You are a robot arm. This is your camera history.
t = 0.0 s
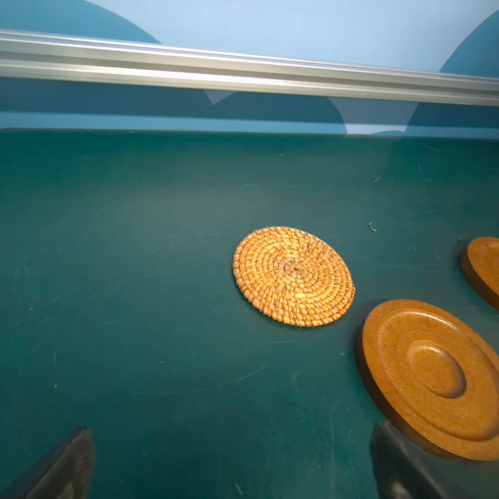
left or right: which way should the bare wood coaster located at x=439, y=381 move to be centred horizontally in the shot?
Left
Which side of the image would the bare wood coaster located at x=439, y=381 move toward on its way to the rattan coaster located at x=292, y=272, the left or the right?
Left
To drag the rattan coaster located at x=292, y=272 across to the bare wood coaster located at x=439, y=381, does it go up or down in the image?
Down
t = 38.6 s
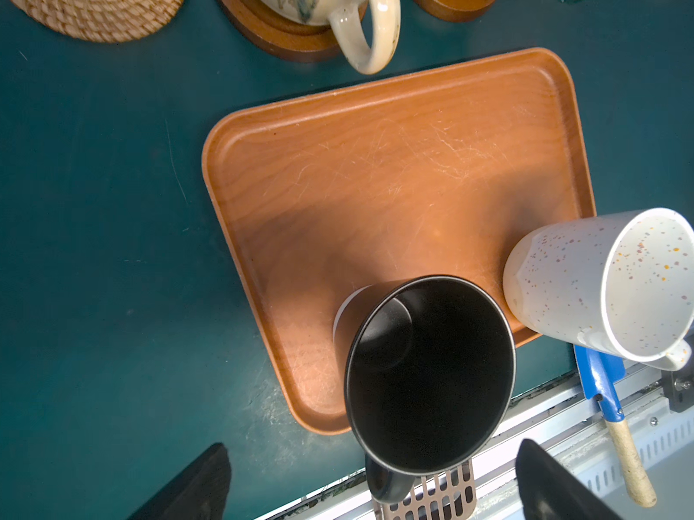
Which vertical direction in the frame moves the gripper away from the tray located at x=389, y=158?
Down
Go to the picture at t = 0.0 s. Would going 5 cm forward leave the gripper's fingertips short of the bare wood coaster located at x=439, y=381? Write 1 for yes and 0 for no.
1
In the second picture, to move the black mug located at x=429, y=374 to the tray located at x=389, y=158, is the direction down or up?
Up
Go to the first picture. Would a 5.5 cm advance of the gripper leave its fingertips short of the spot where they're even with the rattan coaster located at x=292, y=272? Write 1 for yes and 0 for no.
1
